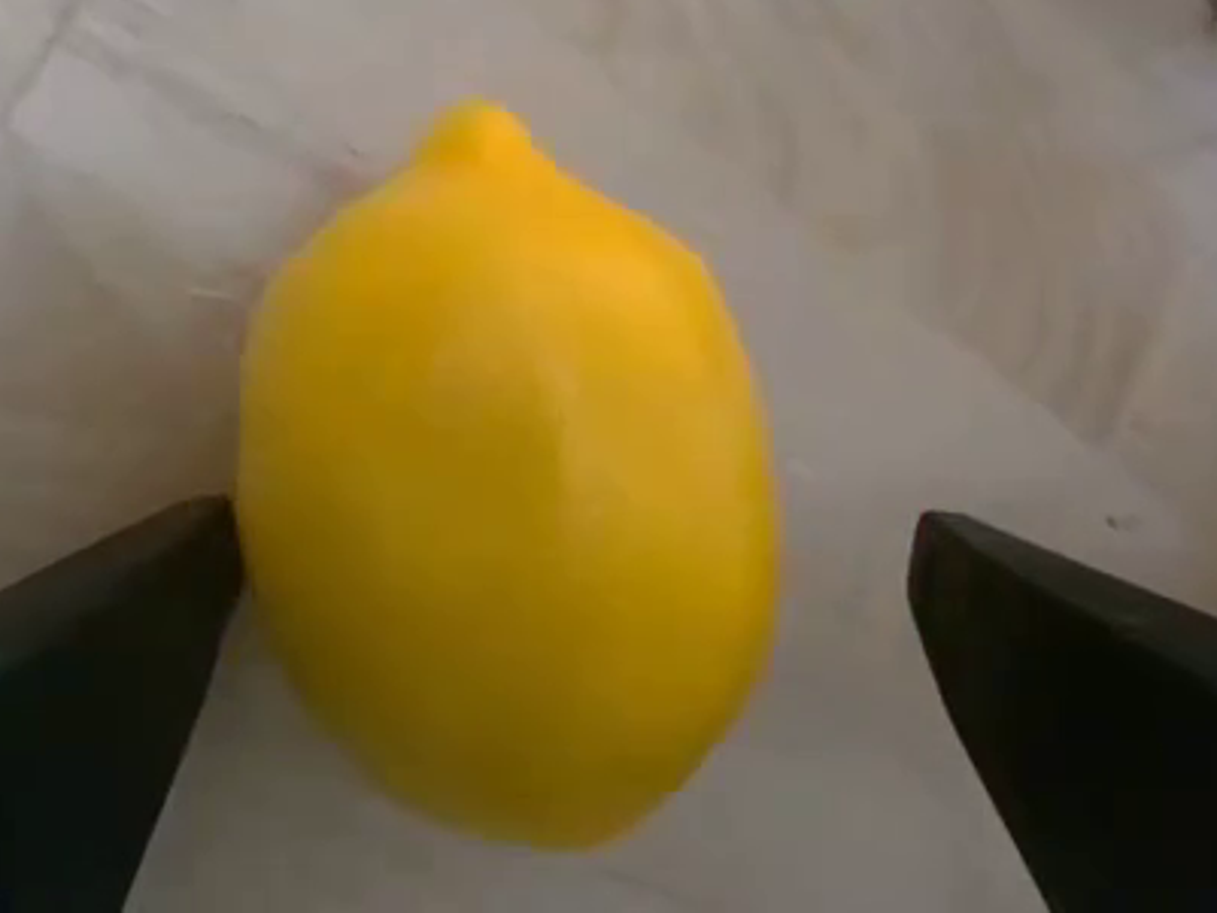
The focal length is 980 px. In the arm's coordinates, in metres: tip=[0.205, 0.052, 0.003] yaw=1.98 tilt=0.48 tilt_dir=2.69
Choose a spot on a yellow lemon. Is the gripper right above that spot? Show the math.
Yellow lemon: pixel (514, 477)
Where the gripper would land: (583, 537)
Error right in the picture ≈ -0.017 m
Error up in the picture ≈ 0.012 m
Picture right, in the arm's axes = (cos(yaw), sin(yaw)) = (cos(1.98), sin(1.98)) = (-0.398, 0.917)
Picture up, in the arm's axes = (-sin(yaw), cos(yaw)) = (-0.917, -0.398)
Move = error right × picture right + error up × picture up = -0.017 × (-0.398, 0.917) + 0.012 × (-0.917, -0.398) = (-0.004, -0.020) m
Target = tip + move = (0.205, 0.052) + (-0.004, -0.020) = (0.201, 0.032) m
Distance to move = √((-0.004)² + (-0.020)²) = 0.02040 m
Lined up (within 0.02 m)? 0.02040 ≥ 0.02, so no
